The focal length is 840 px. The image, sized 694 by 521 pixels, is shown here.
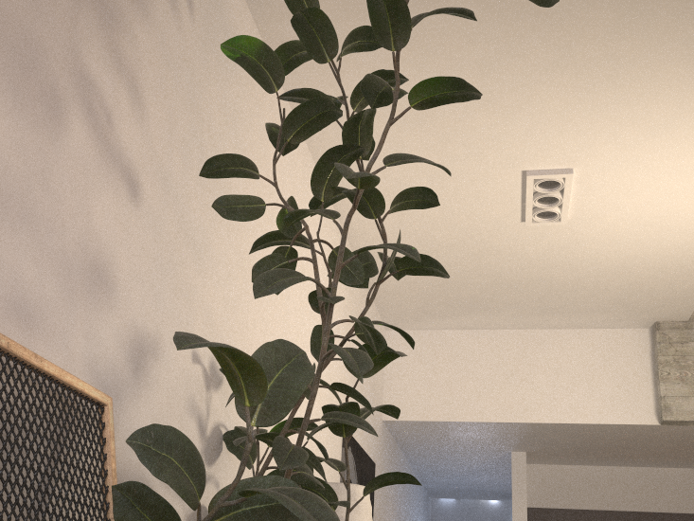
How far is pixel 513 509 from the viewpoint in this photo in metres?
7.87

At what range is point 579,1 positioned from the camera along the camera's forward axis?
356 centimetres

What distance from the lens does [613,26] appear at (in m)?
3.69

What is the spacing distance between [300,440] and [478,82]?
2581mm

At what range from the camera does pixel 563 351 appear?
23.4 feet

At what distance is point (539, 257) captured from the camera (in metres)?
5.89

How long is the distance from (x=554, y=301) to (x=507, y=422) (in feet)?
3.66

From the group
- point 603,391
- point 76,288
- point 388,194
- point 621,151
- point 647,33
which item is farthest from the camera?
point 603,391

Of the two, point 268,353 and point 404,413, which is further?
point 404,413

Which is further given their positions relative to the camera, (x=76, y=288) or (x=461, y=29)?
(x=461, y=29)

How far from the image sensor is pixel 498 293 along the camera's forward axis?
21.5 ft

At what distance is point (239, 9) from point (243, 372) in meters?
2.42

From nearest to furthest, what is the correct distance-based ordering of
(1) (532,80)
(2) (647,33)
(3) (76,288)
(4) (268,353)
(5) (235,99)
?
1. (4) (268,353)
2. (3) (76,288)
3. (5) (235,99)
4. (2) (647,33)
5. (1) (532,80)

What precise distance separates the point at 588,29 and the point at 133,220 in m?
2.25

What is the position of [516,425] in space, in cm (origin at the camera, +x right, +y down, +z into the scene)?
(143, 140, 707)

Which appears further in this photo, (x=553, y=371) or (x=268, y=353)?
(x=553, y=371)

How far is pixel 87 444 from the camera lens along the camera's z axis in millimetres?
2153

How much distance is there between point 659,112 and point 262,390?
3.37 meters

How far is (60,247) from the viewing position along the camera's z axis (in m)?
2.06

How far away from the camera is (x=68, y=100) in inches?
84.0

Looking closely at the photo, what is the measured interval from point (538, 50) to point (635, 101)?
0.65 m

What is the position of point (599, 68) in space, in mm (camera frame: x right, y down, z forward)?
(1160, -877, 3956)

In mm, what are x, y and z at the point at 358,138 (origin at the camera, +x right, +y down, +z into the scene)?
(35, -383, 2684)
